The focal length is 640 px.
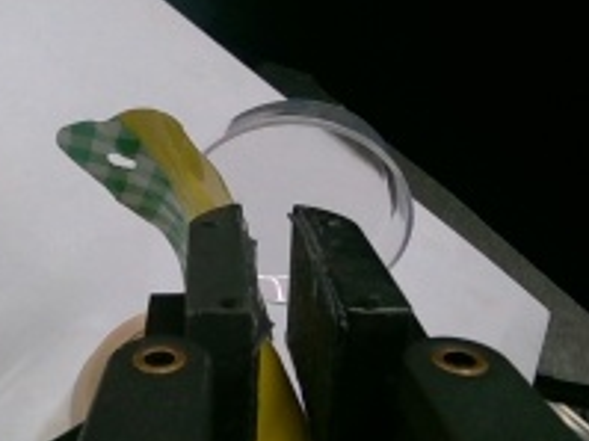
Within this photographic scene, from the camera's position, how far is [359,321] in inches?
3.13

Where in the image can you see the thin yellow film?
[184, 167]

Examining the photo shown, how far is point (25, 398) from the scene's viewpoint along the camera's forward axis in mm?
280

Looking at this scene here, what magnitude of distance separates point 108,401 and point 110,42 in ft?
1.373

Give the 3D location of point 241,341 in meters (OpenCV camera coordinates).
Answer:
(-0.007, 0.015, 0.080)

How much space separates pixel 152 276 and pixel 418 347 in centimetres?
29.1

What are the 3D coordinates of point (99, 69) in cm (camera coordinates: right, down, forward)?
(-13.1, -10.1, 42.1)

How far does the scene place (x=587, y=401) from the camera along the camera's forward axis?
1.387 m

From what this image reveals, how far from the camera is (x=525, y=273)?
1.614 metres

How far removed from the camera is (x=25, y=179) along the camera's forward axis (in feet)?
1.130

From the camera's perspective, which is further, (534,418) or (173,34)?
(173,34)

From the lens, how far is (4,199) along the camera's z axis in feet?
1.085

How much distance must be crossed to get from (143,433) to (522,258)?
163.3 centimetres

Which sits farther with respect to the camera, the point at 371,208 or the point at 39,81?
the point at 39,81

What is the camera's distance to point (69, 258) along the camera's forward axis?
331 millimetres

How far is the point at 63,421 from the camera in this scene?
28.3cm

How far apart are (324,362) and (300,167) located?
0.434 ft

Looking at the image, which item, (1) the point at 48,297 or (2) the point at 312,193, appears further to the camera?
(1) the point at 48,297
